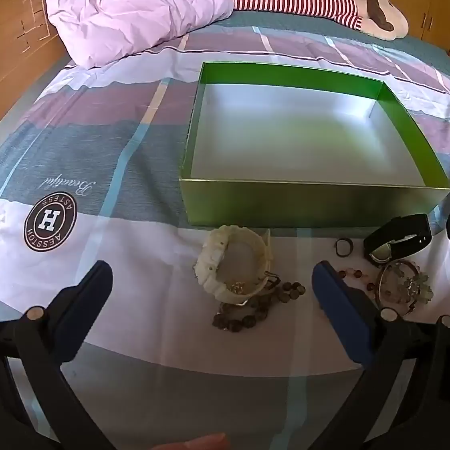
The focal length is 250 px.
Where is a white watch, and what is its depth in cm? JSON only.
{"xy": [236, 293], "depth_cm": 18.8}
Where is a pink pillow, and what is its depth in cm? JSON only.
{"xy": [143, 7], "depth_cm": 45.2}
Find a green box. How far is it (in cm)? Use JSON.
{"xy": [279, 136], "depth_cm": 30.8}
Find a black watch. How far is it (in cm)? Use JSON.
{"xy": [401, 237], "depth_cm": 16.7}
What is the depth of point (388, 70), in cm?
46.3
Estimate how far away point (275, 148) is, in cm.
29.4
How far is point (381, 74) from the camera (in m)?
0.44
